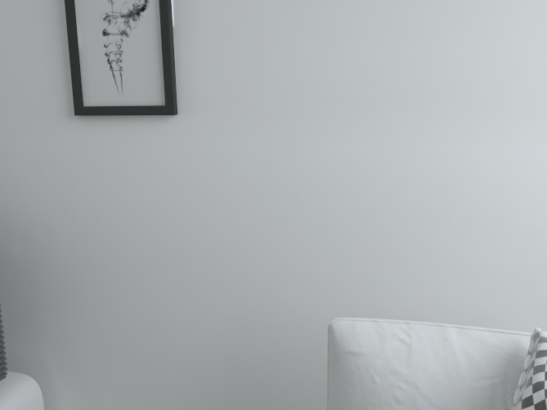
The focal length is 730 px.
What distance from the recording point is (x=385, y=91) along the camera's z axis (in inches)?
48.5

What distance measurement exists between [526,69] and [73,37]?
2.74ft

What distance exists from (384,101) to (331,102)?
0.09 metres

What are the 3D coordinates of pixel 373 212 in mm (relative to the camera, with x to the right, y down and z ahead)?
(173, 14, 1278)

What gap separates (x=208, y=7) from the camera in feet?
4.33

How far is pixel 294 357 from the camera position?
4.56 feet

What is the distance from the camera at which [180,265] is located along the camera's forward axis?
1.45 m

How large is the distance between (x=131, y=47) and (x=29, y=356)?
77 cm

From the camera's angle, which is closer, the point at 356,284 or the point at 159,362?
the point at 356,284

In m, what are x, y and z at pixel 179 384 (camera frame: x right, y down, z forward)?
(-0.20, 0.38, 1.50)

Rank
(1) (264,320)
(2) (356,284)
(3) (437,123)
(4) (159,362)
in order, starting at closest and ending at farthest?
(3) (437,123) < (2) (356,284) < (1) (264,320) < (4) (159,362)

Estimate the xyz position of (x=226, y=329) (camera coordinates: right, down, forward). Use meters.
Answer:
(-0.09, 0.25, 1.43)

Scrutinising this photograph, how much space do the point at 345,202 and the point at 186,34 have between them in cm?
43

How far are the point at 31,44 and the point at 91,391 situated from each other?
769mm

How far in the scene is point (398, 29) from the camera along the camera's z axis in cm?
120

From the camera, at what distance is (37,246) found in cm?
158

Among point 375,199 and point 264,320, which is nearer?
point 375,199

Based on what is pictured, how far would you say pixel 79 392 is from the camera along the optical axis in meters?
1.61

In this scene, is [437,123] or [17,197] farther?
[17,197]

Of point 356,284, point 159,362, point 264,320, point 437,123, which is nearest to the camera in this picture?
point 437,123

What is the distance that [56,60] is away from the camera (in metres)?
1.46

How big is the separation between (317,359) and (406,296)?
0.72 feet

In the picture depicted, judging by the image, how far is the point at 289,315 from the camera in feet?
4.52
